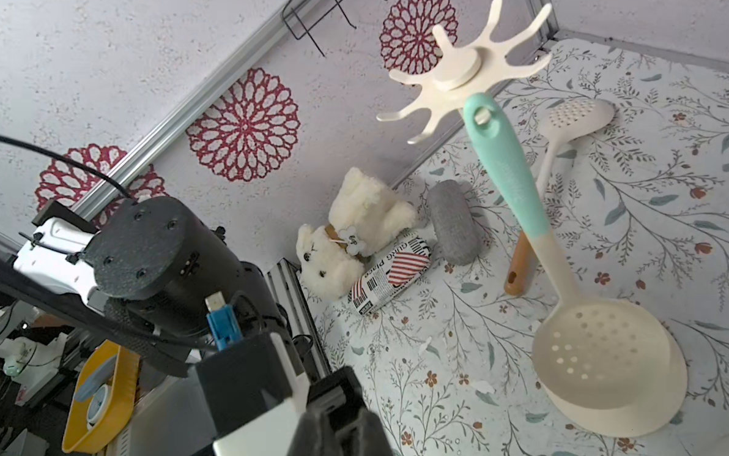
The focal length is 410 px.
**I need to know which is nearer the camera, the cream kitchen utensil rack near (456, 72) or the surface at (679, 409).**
the cream kitchen utensil rack near (456, 72)

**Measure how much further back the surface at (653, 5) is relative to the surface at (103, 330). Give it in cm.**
39.1 cm

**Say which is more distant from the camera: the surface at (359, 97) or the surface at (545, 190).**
the surface at (359, 97)

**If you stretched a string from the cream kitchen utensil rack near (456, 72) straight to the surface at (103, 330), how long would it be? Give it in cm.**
27.2 cm

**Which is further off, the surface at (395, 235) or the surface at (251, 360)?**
the surface at (395, 235)

